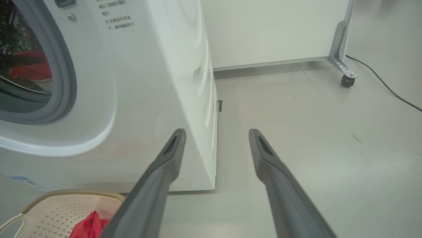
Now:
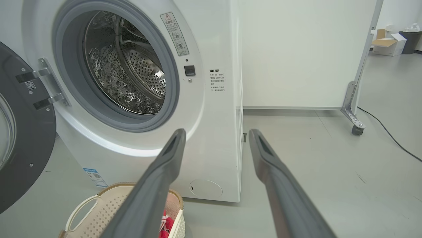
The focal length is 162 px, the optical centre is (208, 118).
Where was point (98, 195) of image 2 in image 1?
[23, 213]
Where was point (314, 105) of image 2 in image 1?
[298, 58]
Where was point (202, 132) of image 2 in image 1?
[129, 110]
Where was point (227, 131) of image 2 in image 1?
[167, 103]
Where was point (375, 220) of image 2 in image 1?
[376, 186]
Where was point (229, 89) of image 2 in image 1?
[142, 20]
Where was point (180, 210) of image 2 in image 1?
hidden
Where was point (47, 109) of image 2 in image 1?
out of view
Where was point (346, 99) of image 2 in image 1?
[335, 45]
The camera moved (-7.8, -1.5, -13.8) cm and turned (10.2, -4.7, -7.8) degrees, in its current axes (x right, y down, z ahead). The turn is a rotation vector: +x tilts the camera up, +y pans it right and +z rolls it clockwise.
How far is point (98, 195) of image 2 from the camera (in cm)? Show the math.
Match in image 1: (23, 213)
Lens distortion: too large to triangulate
Depth ≈ 44.4 cm
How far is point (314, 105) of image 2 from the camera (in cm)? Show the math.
Match in image 1: (298, 58)
Lens distortion: small
Corrected for the turn = (298, 58) rotated by (-10.2, 4.7, 7.8) degrees = (317, 100)
Parallax in y = 100 - 105 = -5 px, too small to triangulate
Depth ≈ 85.7 cm
